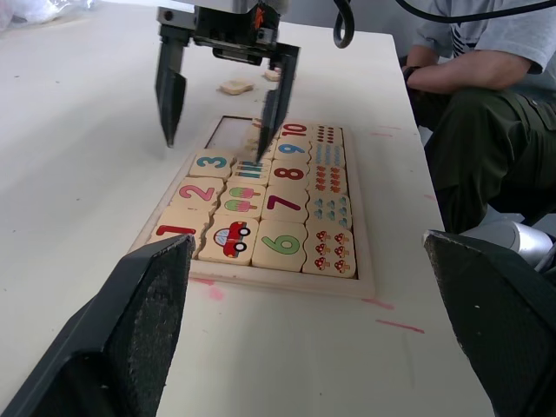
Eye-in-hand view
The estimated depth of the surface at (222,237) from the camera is 194 millimeters.
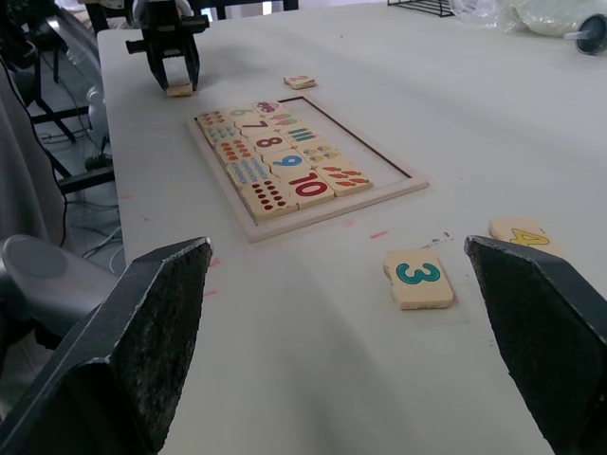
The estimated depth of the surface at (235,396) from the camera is 144 millimeters.
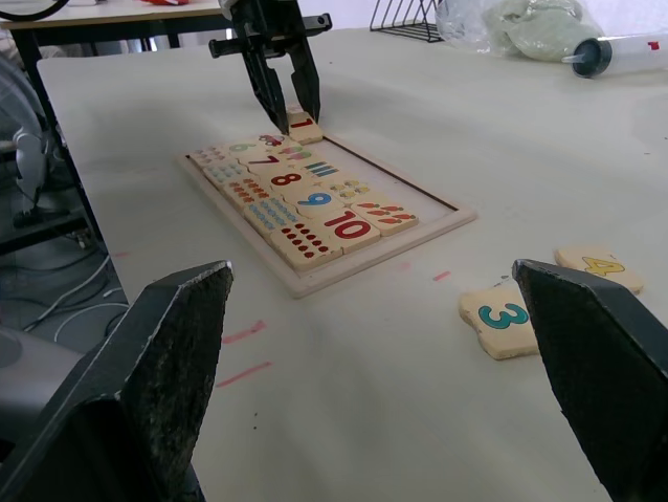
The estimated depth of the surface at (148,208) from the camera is 268 millimeters.
